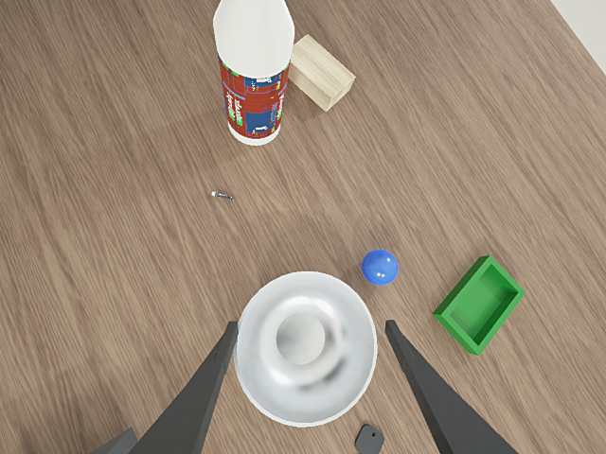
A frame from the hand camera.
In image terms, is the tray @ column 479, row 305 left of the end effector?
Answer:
no
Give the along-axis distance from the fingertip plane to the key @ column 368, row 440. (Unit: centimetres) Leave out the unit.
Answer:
6.5
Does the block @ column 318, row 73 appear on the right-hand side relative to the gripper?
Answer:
yes
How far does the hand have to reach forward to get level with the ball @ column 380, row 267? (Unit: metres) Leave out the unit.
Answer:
0.121
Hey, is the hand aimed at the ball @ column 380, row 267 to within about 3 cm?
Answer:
no
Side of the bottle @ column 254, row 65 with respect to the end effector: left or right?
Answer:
left
